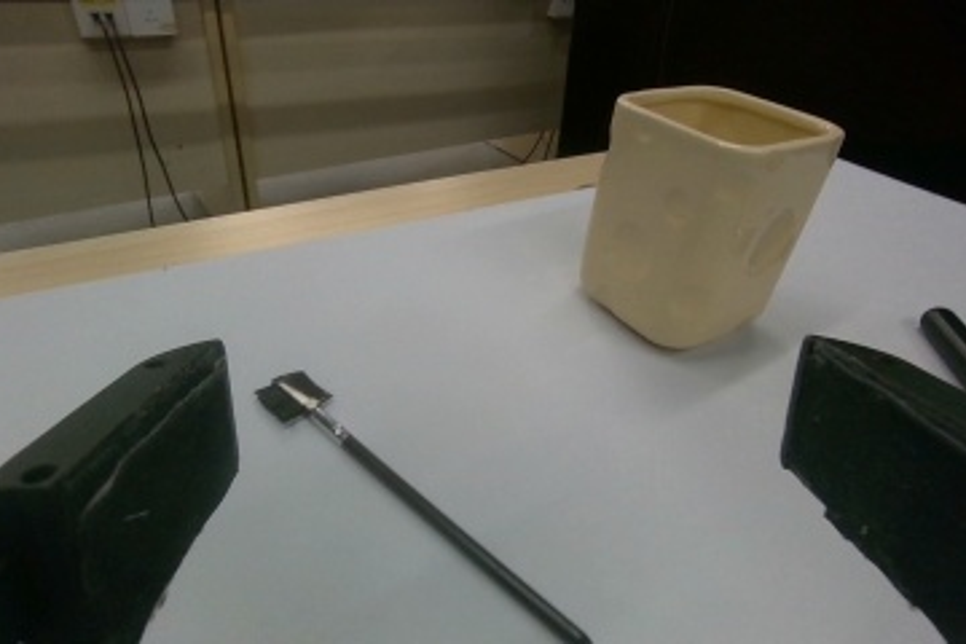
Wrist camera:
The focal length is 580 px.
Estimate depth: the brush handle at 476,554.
roughly 19.6 cm
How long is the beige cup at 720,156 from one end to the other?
roughly 13.5 cm
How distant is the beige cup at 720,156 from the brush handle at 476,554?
roughly 18.0 cm
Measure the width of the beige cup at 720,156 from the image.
roughly 9.6 cm
